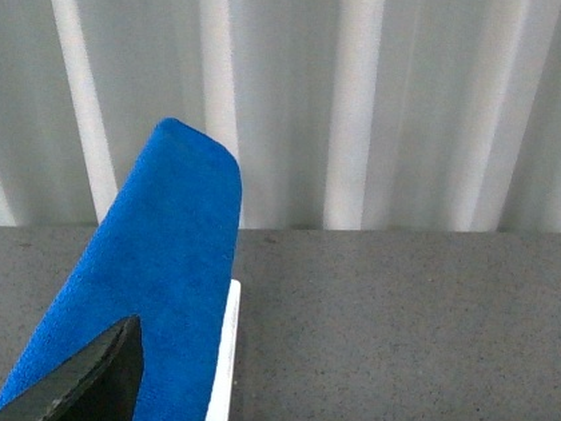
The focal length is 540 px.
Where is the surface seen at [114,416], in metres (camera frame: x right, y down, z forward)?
(-0.028, 0.034, 0.089)

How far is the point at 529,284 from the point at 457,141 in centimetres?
18.5

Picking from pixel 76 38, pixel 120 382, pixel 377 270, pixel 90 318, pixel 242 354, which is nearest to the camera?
pixel 120 382

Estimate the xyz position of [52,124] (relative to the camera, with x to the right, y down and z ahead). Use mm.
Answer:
(-266, -100, 639)

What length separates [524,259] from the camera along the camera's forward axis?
0.62 meters

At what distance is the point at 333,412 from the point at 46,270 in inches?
13.94

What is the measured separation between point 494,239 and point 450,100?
0.19m

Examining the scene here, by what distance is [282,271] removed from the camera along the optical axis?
591 millimetres

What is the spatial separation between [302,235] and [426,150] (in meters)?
0.18

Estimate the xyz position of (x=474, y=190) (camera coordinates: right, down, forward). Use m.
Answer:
(0.235, -0.024, 0.634)

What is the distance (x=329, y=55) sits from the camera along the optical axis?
0.58 metres

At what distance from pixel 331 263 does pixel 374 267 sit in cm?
4.9

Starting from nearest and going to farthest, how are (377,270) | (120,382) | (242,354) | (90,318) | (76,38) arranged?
1. (120,382)
2. (90,318)
3. (242,354)
4. (76,38)
5. (377,270)

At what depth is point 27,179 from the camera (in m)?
0.66

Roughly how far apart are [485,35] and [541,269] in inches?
10.74

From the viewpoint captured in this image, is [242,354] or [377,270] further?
[377,270]

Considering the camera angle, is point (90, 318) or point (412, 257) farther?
point (412, 257)

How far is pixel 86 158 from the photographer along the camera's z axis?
62.4 cm

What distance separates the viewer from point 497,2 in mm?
538

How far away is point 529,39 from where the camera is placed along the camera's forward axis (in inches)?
21.07

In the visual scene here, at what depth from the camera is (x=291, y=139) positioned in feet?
2.10

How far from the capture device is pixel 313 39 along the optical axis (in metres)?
0.58

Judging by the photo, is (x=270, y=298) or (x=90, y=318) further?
(x=270, y=298)
